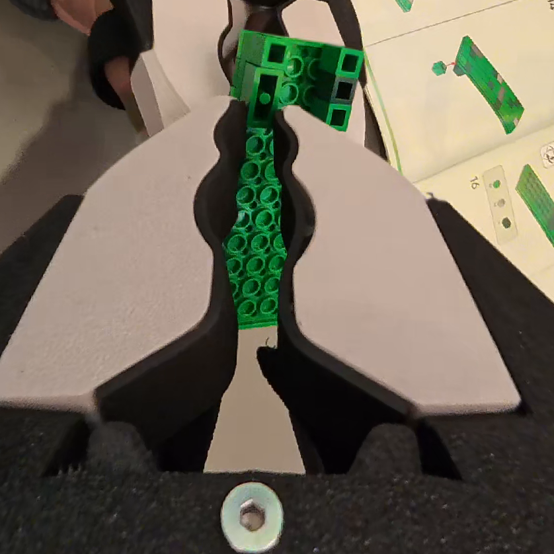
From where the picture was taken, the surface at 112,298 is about 0.08 m away.
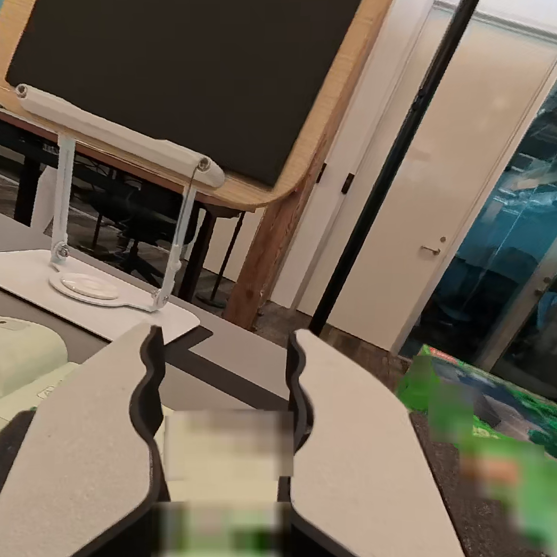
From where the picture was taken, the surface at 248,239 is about 4.01 m away.
